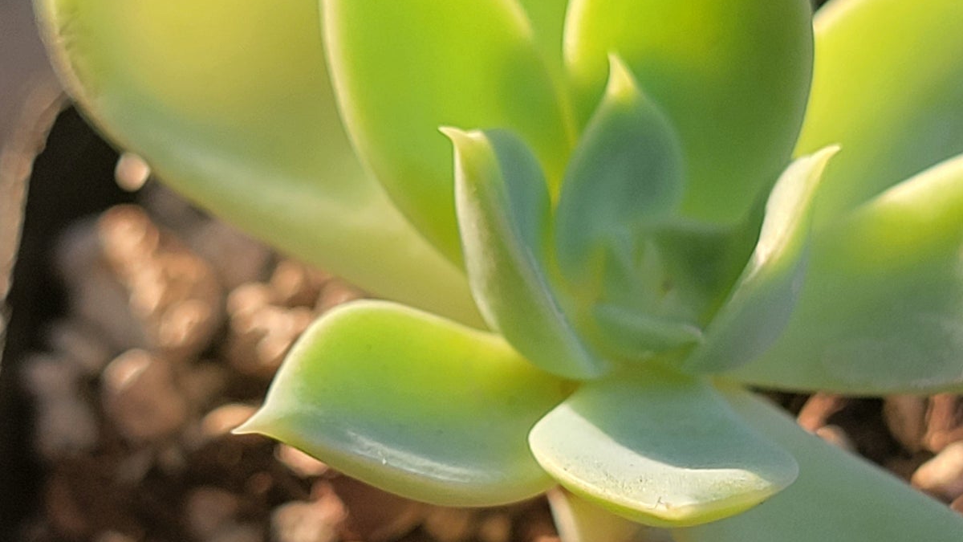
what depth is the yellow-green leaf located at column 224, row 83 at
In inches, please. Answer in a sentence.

Measured from the camera, the yellow-green leaf located at column 224, row 83 is 4.3 inches away.

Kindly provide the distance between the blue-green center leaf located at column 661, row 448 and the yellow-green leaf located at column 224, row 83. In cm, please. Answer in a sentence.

The segment joining the blue-green center leaf located at column 661, row 448 and the yellow-green leaf located at column 224, row 83 has a length of 3.6 centimetres.

